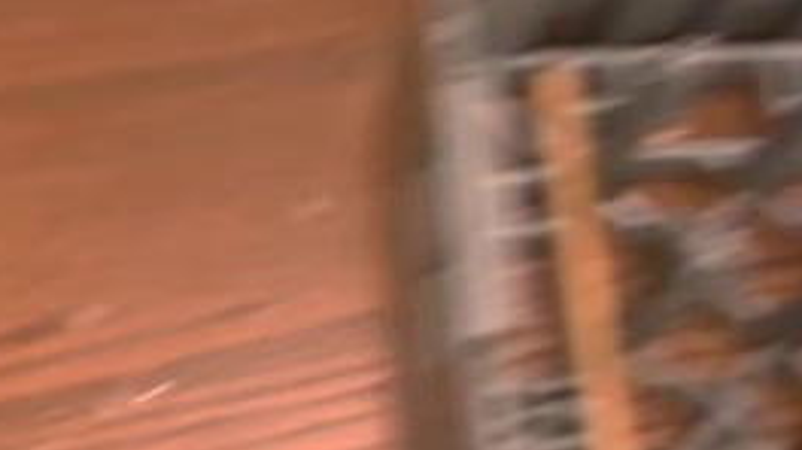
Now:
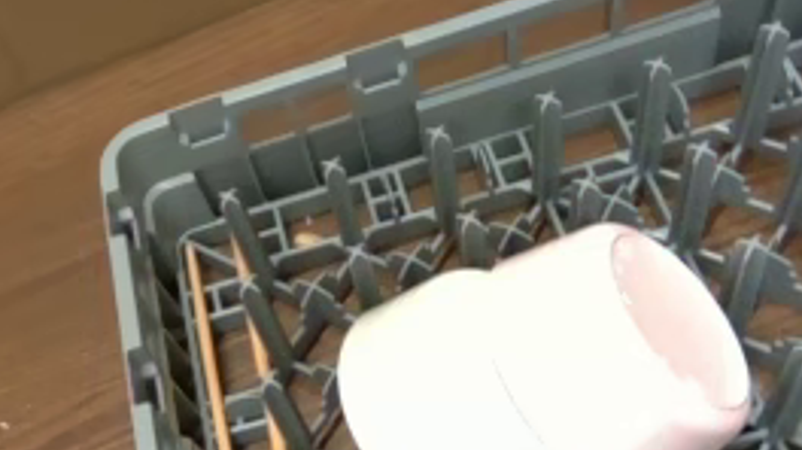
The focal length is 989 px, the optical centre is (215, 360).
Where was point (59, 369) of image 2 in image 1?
[193, 241]
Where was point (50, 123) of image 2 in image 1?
out of view
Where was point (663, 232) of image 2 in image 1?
out of view
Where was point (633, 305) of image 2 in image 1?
out of view
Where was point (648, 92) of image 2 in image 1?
out of view
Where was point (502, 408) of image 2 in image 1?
out of view
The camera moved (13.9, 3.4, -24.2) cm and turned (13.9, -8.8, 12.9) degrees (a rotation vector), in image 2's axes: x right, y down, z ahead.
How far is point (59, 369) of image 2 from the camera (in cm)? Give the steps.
In image 1: (193, 241)
Lens distortion: small
With the camera's turn undone = (193, 241) rotated by (-13.9, 8.8, -12.9) degrees = (346, 471)
Parallax in x = 346 - 59 = 287 px
Pixels from centre = 346 - 215 = 131 px
Depth = (focal length * move right - pixels from centre * move ahead) / parallax = (989 * 13.9 - 131 * (-24.2)) / 287 = (13747.1 - (-3170.2)) / 287 = 16917.3 / 287 = 58.9 cm
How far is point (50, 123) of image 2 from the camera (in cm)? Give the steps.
In image 1: out of view, so can't triangulate
Depth by eye: about 68.8 cm
